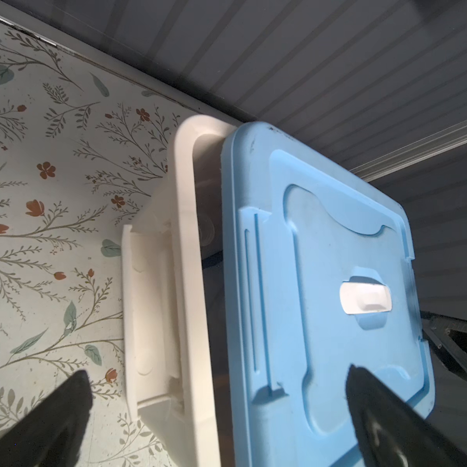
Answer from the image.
Question: How far is the white box near (189,259) displaced sideways from the gripper fingers?
Answer: left by 15 millimeters

Question: Distance the end effector must still advance to come level with the white box near (189,259)?
[1] 31 millimeters
[2] 62 millimeters
Answer: [2]

Question: how about the white box near (189,259), up or down from the gripper's centerline in the gripper cam?
[1] down
[2] up
Answer: [2]

